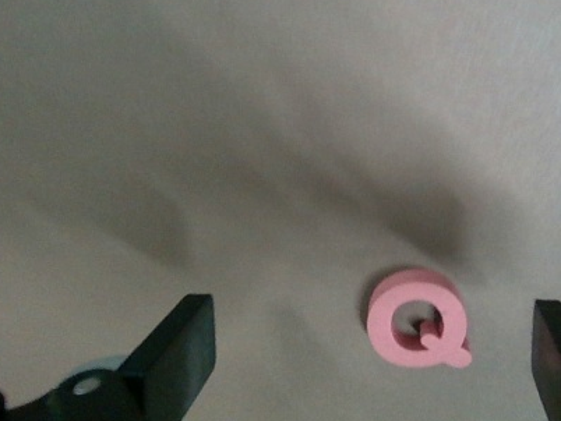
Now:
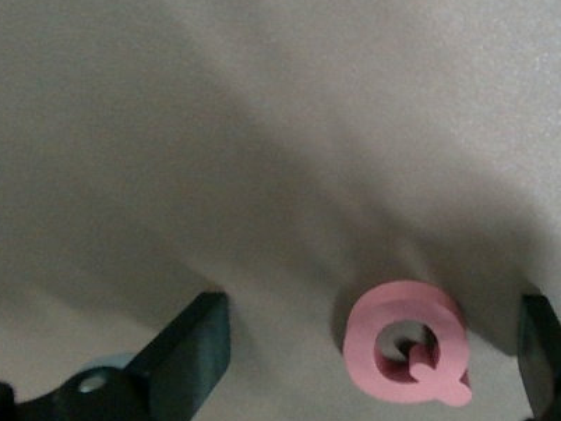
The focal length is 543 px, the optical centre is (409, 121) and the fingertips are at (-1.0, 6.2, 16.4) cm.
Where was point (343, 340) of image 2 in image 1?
[366, 320]
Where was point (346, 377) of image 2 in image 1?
[370, 347]
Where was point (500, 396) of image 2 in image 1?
[495, 358]
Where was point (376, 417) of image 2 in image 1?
[396, 380]
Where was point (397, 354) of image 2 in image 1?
[410, 328]
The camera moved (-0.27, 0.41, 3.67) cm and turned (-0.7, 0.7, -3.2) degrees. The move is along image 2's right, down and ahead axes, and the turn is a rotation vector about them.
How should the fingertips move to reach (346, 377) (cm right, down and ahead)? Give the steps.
In image 1: (370, 347)
Lens distortion: small
Corrected for the turn = (370, 347) rotated by (0.7, -0.7, 3.2) degrees = (351, 337)
Shift in y = 337 − 377 = -40 px
Pixels from centre = 337 − 121 = 216 px
Depth = (focal length × move down − pixels from centre × move ahead) / shift = (543 × 0.41 − 216 × 3.67) / (-40) = (222.63 − 792.72) / (-40) = -570.09 / (-40) = 14.3 cm
Right of the camera = (x − centre x) × depth / focal length = (346 − 409) × 14.3 / 543 = -1.7 cm
Down from the camera = (y − centre y) × depth / focal length = (377 − 121) × 14.3 / 543 = 6.7 cm
From the fingertips = (right, down, depth) − fingertips = (-1.7, 6.7, 14.3) − (-1.0, 6.2, 16.4) = (-0.7, 0.5, -2.1) cm
Would closing now pinch that exact spot? yes
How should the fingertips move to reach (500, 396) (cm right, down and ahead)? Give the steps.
In image 1: (495, 358)
Lens distortion: small
Corrected for the turn = (495, 358) rotated by (0.7, -0.7, 3.2) degrees = (475, 354)
Shift in y = 354 − 396 = -42 px
Pixels from centre = 354 − 121 = 233 px
Depth = (focal length × move down − pixels from centre × move ahead) / shift = (543 × 0.41 − 233 × 3.67) / (-42) = (222.63 − 855.11) / (-42) = -632.48 / (-42) = 15.1 cm
Right of the camera = (x − centre x) × depth / focal length = (500 − 409) × 15.1 / 543 = 2.5 cm
Down from the camera = (y − centre y) × depth / focal length = (396 − 121) × 15.1 / 543 = 7.6 cm
From the fingertips = (right, down, depth) − fingertips = (2.5, 7.6, 15.1) − (-1.0, 6.2, 16.4) = (3.5, 1.4, -1.3) cm
Would closing now pinch that exact spot? maybe
